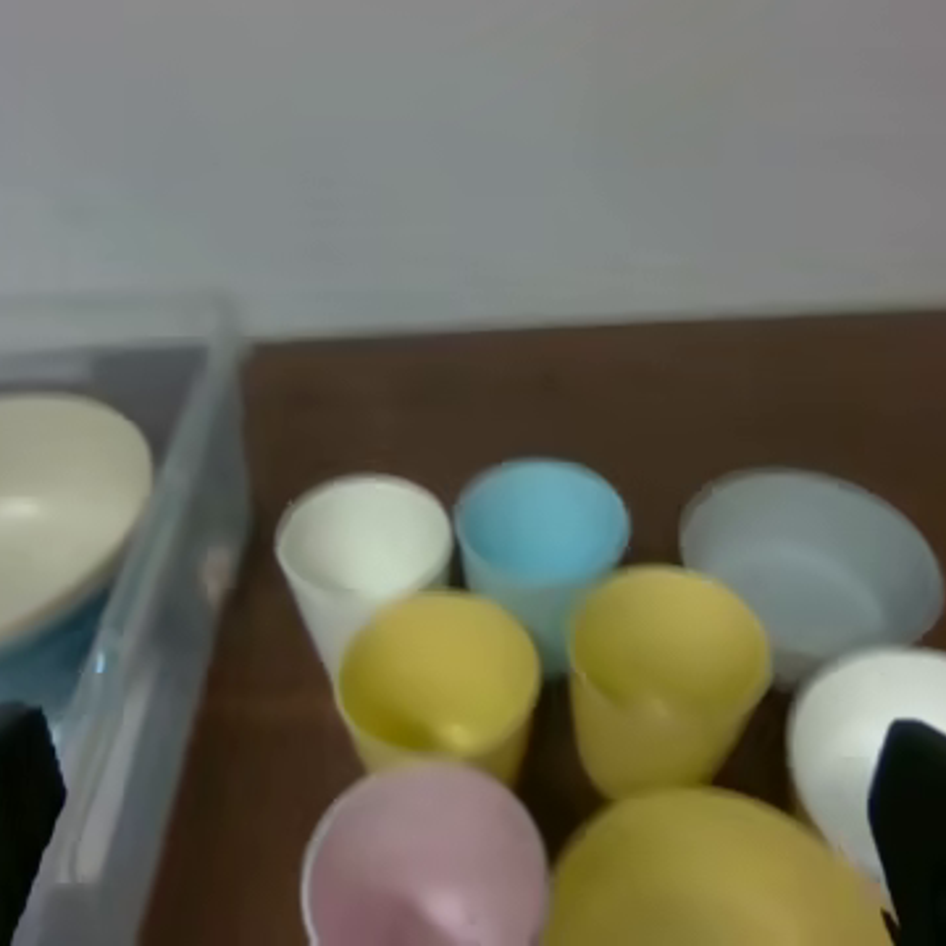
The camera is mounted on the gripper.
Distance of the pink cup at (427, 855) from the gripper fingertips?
Around 24.5 cm to the pink cup at (427, 855).
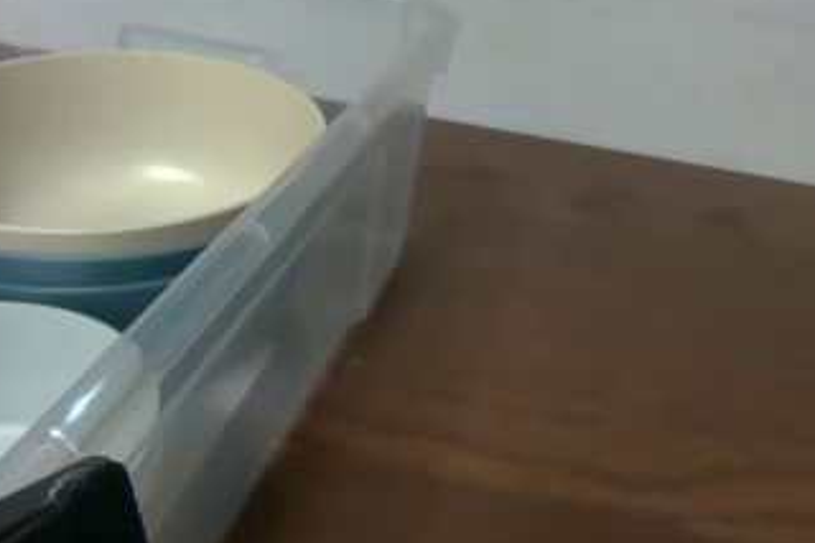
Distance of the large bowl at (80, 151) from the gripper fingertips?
Around 36.8 cm to the large bowl at (80, 151).
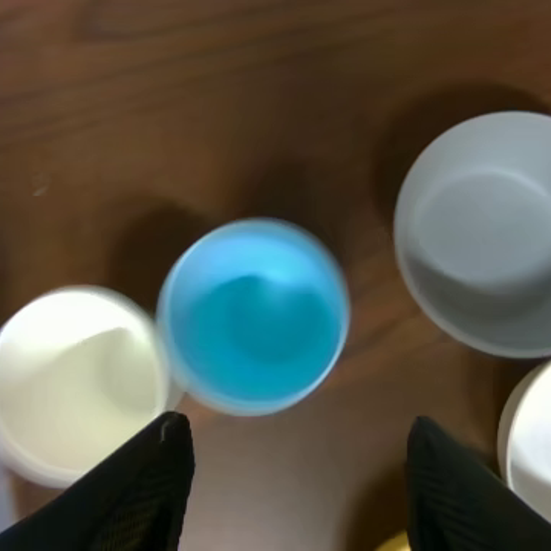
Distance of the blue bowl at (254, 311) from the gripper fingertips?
Around 18.8 cm to the blue bowl at (254, 311).
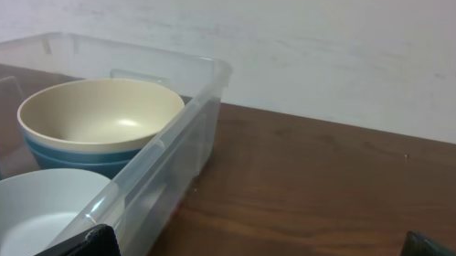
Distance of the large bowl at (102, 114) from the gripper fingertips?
Around 36.8 cm to the large bowl at (102, 114).
